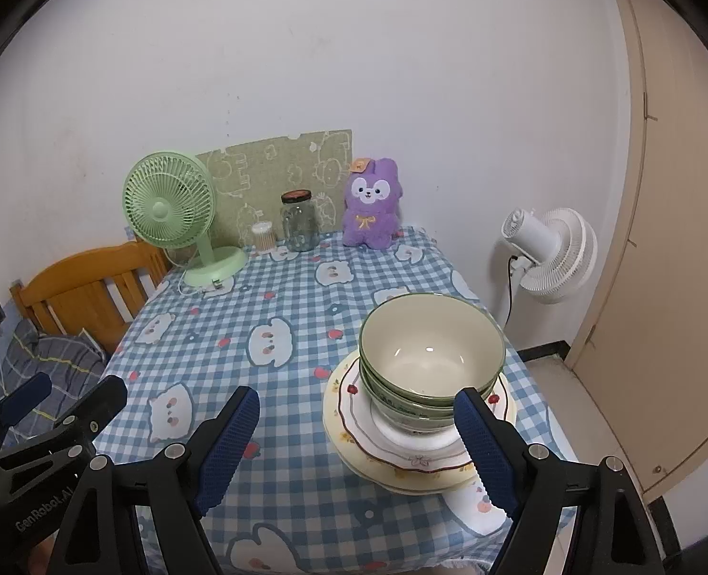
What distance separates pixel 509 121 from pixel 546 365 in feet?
3.826

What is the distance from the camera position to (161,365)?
0.405 metres

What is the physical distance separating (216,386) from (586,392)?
154.4 cm

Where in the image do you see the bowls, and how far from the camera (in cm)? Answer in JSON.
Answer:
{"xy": [430, 362], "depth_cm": 27.2}

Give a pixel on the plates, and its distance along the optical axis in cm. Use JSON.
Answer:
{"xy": [358, 433], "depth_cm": 25.2}

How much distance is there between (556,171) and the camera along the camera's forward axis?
748mm

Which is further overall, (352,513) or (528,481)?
(352,513)

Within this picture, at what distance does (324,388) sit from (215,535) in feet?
0.758

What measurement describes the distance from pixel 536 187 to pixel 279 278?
2.711 feet

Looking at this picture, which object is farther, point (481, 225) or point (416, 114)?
point (481, 225)

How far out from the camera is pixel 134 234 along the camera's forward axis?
0.676 m

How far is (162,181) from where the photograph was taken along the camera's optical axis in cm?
43.9

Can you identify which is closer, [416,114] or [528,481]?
[528,481]

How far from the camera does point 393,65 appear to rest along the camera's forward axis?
0.569 m

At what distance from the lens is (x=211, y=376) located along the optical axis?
38.6 centimetres

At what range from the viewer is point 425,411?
19.9cm

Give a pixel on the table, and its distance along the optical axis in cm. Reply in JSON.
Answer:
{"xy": [282, 467], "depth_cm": 26.8}

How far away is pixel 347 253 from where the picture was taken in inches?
26.94

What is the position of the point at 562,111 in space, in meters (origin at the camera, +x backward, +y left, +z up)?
(-0.632, -0.658, 0.585)

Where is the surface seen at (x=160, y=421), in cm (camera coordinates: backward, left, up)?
(-31.3, 27.4, -18.1)
